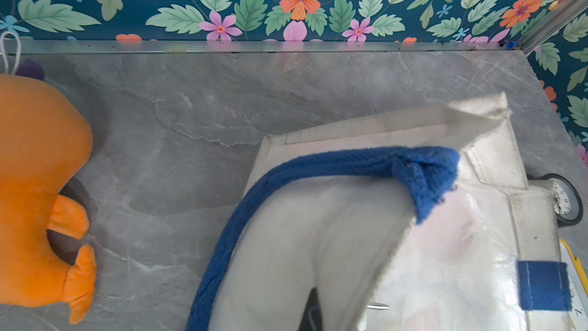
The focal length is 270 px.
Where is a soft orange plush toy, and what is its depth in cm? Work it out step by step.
Location: (22, 132)
Edges: (26, 77), (26, 306)
Apparent span = 306 - 77 = 229 px
Real span ≈ 19.8 cm
Distance = focal length × real span / apparent span = 270 × 19.8 / 229 = 23.3 cm
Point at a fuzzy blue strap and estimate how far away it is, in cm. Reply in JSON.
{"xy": [422, 167], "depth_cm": 8.8}
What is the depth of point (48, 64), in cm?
34.8
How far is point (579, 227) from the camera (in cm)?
49.5
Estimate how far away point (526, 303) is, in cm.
24.0
